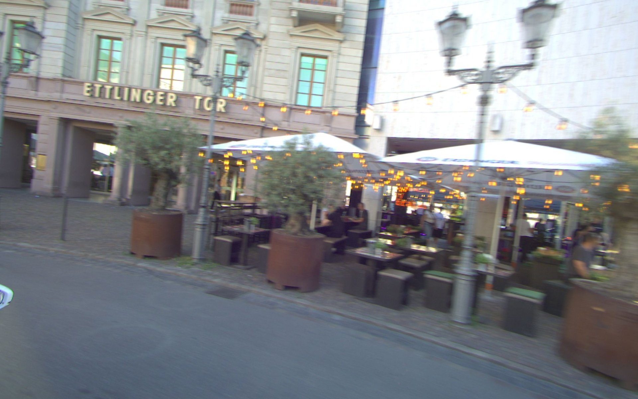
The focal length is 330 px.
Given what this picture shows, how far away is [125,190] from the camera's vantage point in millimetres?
14450

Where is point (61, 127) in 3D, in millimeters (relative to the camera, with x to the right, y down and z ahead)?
(-11201, -3383, 14165)

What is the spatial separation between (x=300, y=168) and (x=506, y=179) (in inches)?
164

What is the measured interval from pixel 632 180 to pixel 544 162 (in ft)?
4.54

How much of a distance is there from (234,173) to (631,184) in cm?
1987

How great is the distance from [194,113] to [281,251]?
10614 millimetres

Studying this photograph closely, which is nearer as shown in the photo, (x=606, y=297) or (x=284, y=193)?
(x=606, y=297)

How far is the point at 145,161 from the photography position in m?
6.15

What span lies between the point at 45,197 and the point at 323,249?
1397 cm

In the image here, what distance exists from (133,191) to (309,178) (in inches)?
501

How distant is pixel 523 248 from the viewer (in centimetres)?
1113

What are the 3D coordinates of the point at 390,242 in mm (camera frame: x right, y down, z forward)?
(1501, 702, 7059)

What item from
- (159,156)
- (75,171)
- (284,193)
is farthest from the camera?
(75,171)

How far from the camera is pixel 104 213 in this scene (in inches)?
448

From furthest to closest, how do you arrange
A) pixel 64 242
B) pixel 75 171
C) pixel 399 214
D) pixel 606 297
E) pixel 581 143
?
pixel 399 214, pixel 75 171, pixel 64 242, pixel 581 143, pixel 606 297

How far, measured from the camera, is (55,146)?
46.0ft

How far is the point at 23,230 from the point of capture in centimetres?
758

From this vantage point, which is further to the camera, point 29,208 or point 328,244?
point 29,208

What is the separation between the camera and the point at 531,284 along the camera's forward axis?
25.7ft

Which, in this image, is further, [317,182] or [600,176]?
[317,182]

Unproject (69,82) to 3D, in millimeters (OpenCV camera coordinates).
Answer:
(-10681, -5156, 13962)

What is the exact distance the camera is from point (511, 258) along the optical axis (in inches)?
452

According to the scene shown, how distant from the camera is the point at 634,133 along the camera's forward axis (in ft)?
11.1
